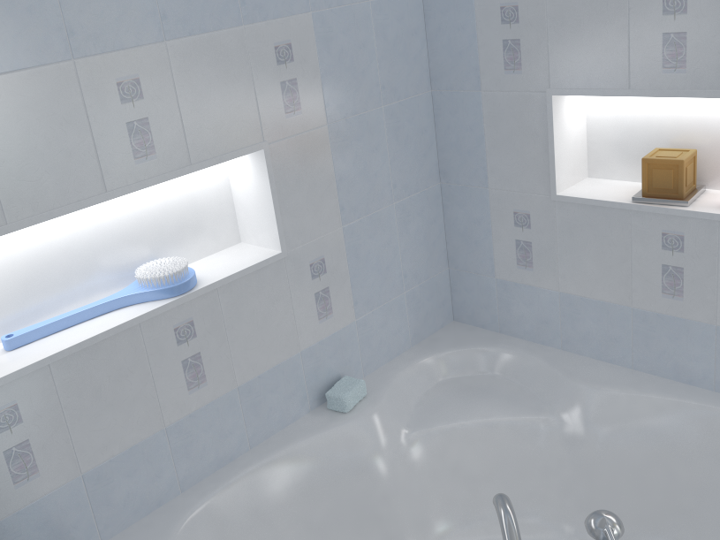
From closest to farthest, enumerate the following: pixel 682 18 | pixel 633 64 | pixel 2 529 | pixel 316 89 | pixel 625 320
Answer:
1. pixel 2 529
2. pixel 682 18
3. pixel 633 64
4. pixel 316 89
5. pixel 625 320

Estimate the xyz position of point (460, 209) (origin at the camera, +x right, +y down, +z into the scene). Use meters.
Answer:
(0.36, -0.22, 2.81)

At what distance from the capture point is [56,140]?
1.79 m

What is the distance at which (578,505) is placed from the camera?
246 centimetres

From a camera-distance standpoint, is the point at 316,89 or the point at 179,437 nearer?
the point at 179,437

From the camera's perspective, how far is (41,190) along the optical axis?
178 centimetres

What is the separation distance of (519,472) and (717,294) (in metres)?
0.81

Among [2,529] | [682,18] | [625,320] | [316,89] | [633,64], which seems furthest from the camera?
[625,320]

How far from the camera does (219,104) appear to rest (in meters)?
2.09

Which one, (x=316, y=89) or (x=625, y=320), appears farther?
(x=625, y=320)

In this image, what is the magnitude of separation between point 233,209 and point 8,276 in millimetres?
713

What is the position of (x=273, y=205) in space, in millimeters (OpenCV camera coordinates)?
(-254, -189, 2283)

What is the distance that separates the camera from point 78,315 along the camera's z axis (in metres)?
2.02

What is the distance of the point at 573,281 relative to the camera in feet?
8.48

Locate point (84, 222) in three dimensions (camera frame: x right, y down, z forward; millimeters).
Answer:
(-739, -128, 2076)

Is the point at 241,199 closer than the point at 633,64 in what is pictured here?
No

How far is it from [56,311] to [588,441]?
1605 mm

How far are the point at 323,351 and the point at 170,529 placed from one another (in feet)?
2.41

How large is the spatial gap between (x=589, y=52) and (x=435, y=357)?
1155mm

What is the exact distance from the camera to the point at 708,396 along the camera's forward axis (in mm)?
2358

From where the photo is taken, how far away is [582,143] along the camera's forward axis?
8.42 ft

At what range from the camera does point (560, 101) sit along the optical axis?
243 cm

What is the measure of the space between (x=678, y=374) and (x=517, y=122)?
92 centimetres
